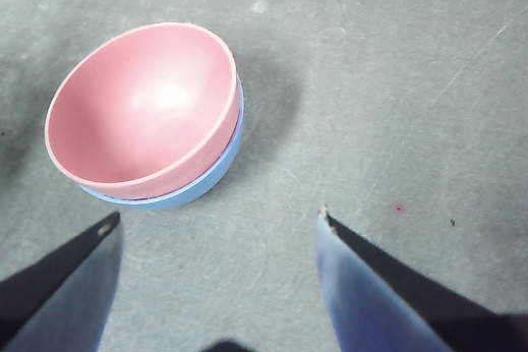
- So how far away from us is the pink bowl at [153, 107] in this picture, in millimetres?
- 414 mm
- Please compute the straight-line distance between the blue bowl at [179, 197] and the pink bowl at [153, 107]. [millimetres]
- 122 mm
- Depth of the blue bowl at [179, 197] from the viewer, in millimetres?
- 319 mm
